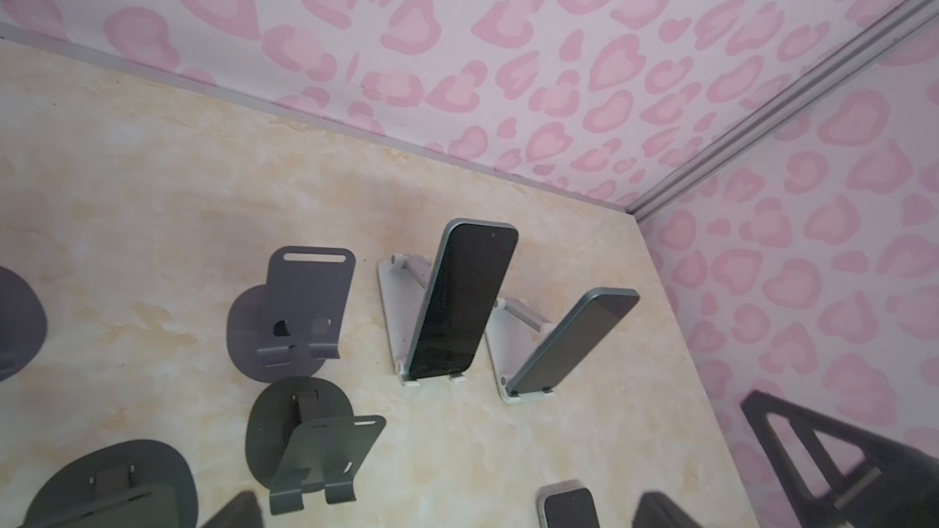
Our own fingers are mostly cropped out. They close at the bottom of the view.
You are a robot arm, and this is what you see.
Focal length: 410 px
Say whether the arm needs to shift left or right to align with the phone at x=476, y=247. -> right
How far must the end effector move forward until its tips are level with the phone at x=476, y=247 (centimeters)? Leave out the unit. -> 23.7
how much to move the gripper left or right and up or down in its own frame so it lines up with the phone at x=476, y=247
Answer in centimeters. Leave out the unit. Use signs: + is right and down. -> [2.2, 3.4]
